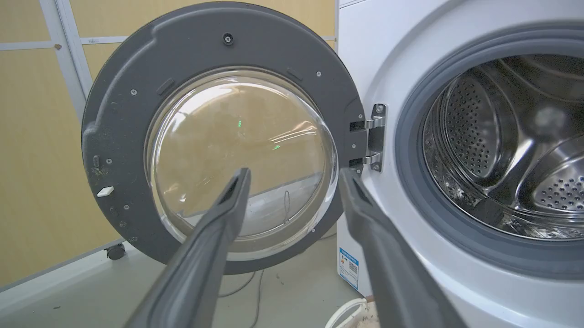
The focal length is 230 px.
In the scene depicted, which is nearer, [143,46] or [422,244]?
[143,46]

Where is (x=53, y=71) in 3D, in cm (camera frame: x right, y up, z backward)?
(-69.6, 26.9, -61.9)

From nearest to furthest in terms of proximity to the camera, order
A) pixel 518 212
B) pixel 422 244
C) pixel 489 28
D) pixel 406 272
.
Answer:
pixel 406 272 → pixel 489 28 → pixel 422 244 → pixel 518 212

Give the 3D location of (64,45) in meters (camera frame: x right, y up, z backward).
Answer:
(-0.660, 0.344, -0.613)

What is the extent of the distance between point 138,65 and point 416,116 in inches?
17.15

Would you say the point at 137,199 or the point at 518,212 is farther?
the point at 518,212

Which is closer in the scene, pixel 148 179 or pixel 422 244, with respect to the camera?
pixel 148 179

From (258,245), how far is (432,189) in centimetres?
35.8

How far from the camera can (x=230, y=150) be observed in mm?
344

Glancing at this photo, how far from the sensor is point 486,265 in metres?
0.348

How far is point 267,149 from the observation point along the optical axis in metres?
0.357

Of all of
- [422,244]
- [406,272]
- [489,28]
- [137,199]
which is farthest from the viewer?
[422,244]

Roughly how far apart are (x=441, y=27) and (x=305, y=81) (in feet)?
0.714

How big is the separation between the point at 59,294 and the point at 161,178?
82.4 centimetres

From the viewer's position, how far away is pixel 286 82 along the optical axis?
1.148 ft

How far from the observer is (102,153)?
0.312m

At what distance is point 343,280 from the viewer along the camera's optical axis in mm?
710

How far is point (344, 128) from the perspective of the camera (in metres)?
0.409

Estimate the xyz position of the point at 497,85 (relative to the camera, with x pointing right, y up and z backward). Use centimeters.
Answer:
(53.5, 20.0, -55.5)

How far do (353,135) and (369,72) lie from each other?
0.122 meters

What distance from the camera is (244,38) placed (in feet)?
1.021

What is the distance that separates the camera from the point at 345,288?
685mm

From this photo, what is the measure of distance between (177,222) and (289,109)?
24.9 centimetres
